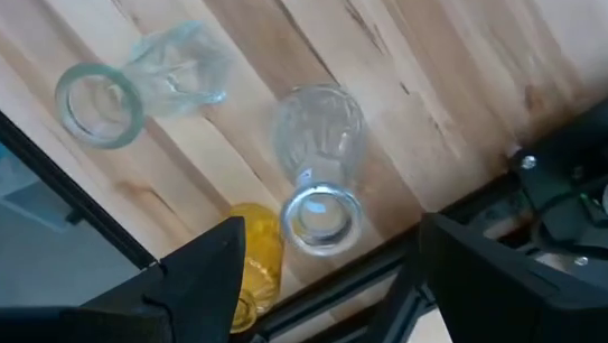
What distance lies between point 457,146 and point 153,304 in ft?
0.903

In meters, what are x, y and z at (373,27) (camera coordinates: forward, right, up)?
(0.254, 0.048, 0.101)

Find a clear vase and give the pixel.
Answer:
[320, 151]

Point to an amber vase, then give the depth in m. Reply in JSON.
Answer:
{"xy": [253, 269], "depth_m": 0.247}

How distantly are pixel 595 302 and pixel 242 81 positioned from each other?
24.7 cm

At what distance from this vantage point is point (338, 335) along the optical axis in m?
0.352

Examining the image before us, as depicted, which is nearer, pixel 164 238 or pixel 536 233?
pixel 536 233

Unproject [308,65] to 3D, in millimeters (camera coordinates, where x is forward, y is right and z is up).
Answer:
(265, 3, 77)

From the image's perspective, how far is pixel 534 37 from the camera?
0.834 feet

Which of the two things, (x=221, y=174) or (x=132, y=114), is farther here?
(x=221, y=174)

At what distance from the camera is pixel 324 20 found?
25.2 centimetres

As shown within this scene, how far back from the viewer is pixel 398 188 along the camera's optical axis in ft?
0.997

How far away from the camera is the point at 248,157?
29.4 centimetres

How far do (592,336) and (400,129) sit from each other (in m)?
0.242

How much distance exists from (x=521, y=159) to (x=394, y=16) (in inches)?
5.46

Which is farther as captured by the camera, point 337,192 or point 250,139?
point 250,139

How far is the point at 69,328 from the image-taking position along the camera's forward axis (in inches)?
1.42

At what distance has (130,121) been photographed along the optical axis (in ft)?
0.504

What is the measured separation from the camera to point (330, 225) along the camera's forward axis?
0.151m
